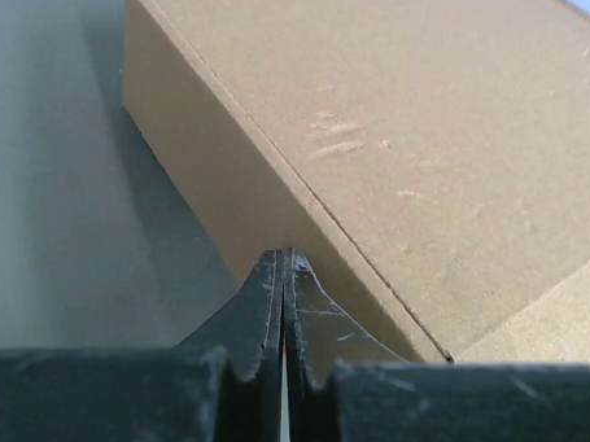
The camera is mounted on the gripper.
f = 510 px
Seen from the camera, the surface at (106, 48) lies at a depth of 23.2 cm.
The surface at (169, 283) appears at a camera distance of 23.0 cm.
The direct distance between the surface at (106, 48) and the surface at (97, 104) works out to 3.0 cm.
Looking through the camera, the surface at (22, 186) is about 19.8 cm away.
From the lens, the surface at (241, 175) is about 16.0 cm away.
